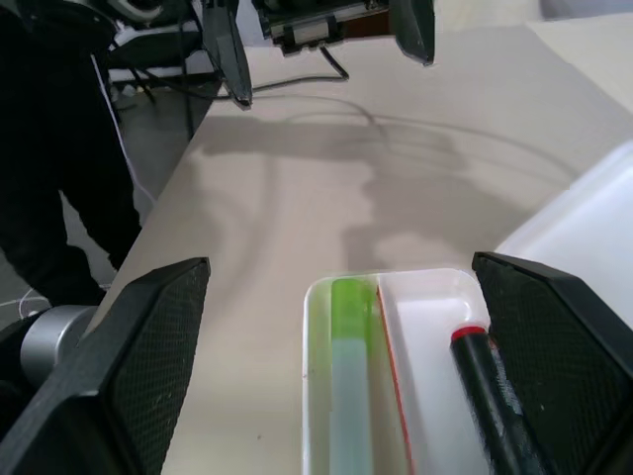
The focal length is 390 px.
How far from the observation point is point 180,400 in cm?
7.9

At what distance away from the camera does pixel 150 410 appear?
0.213ft

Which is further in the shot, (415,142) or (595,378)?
(415,142)

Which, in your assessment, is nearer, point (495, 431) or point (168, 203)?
point (495, 431)

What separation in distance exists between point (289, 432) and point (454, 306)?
0.347 feet

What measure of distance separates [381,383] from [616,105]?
34.9 cm

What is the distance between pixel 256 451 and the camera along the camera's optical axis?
15.8cm

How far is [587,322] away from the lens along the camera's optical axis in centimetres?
6.4

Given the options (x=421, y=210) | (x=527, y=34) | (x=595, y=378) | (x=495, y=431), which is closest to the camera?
(x=595, y=378)

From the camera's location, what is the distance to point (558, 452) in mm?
68

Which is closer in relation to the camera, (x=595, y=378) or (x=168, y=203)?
(x=595, y=378)

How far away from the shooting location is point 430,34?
16.6 centimetres

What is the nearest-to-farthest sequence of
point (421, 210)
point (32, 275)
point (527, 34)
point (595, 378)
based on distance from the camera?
point (595, 378) → point (421, 210) → point (527, 34) → point (32, 275)

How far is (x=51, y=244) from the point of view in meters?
0.828

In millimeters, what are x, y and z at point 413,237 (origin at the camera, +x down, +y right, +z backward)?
(0, 64, -246)

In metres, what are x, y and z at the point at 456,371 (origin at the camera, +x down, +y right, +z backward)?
(0.063, 0.067, -0.181)

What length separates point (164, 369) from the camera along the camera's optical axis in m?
0.071

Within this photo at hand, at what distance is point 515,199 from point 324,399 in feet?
0.617

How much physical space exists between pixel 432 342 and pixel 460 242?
75 millimetres

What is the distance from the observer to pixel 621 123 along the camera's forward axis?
1.056ft

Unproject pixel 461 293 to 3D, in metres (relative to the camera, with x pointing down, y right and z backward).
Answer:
(0.030, 0.081, -0.209)

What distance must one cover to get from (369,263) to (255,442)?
116 millimetres
